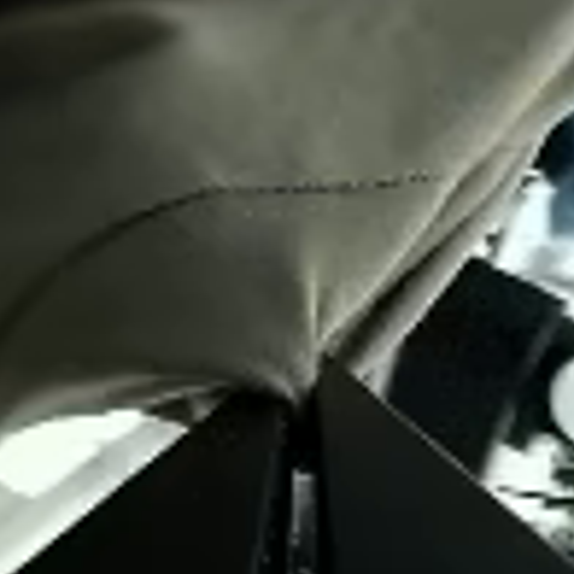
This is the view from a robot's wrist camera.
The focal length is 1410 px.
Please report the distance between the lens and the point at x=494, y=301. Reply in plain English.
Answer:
The picture puts the point at x=494, y=301 at a depth of 798mm.
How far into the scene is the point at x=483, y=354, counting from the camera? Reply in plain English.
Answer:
Relative to the camera, the point at x=483, y=354 sits at a depth of 782mm.
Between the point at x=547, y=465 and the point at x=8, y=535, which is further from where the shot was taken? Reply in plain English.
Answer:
Of the point at x=8, y=535 and the point at x=547, y=465, the camera is farther from the point at x=547, y=465.
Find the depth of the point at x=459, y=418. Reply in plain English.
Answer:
The picture puts the point at x=459, y=418 at a depth of 790mm.
